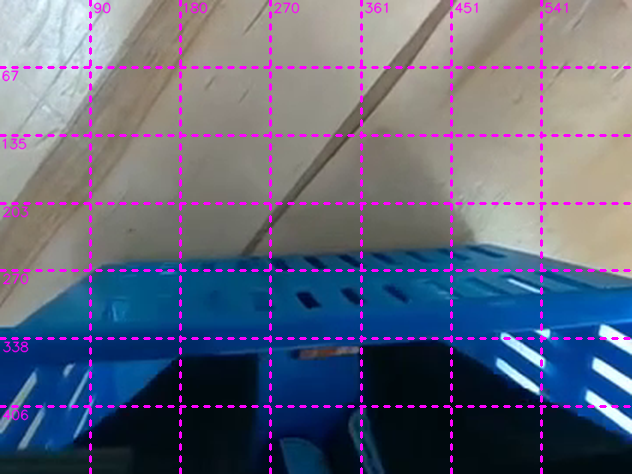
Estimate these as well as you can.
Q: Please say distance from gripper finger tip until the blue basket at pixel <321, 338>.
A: Around 3.8 centimetres.
